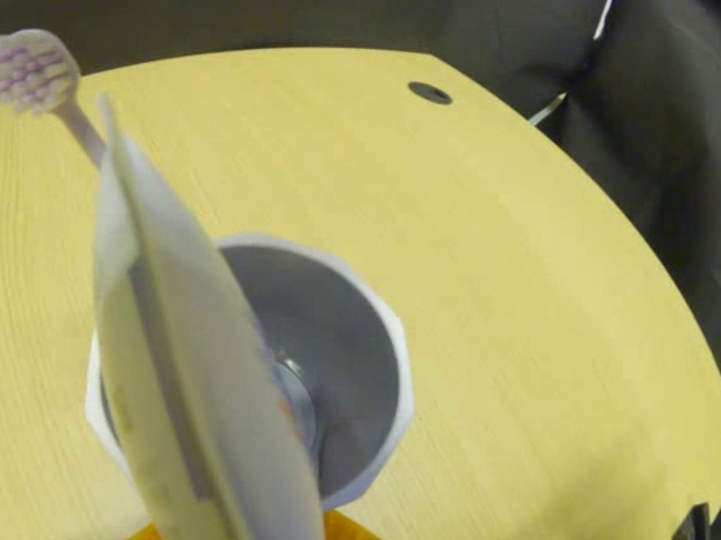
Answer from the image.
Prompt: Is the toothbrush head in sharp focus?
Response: No, the toothbrush head looks soft and a bit blurry.

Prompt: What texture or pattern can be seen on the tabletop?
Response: Fine wood grain

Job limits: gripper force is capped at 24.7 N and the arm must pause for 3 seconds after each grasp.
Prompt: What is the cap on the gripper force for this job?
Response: The gripper force is capped at 24.7 N.

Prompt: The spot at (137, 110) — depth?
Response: 12.5 inches

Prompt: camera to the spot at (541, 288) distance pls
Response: 12.9 inches

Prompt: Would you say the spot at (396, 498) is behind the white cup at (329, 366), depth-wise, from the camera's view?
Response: yes

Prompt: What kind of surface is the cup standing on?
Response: It is standing on a light, yellowish wood-look tabletop with a curved edge.

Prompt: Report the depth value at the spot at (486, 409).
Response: 9.6 inches

